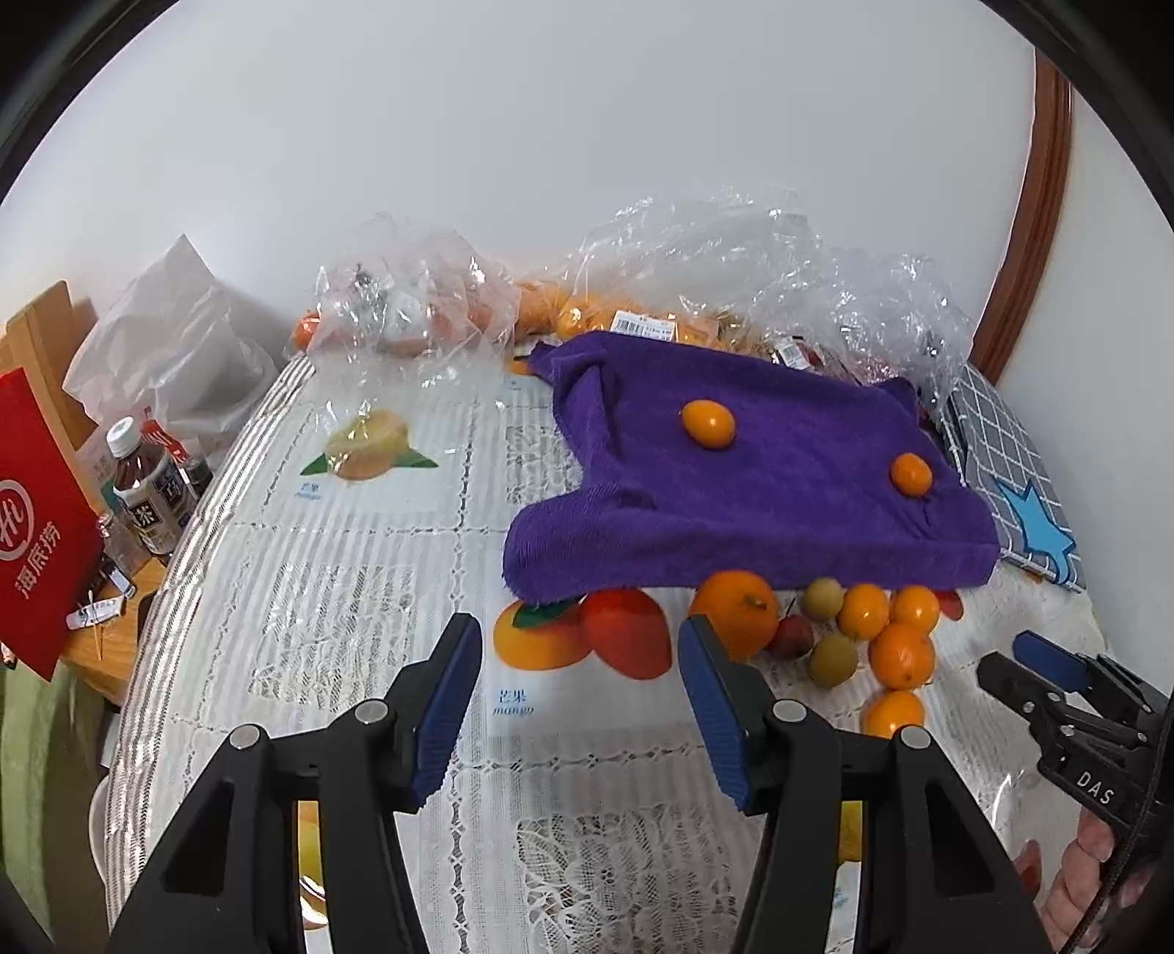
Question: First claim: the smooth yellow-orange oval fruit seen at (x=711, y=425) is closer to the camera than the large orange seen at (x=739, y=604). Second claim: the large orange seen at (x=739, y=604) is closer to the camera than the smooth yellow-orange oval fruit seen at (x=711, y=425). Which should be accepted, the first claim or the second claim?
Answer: The second claim.

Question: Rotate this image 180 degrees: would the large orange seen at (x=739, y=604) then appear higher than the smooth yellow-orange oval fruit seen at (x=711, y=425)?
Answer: Yes.

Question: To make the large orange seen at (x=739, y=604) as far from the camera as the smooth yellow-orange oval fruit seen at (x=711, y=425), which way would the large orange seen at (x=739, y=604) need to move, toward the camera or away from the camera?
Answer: Away from the camera.

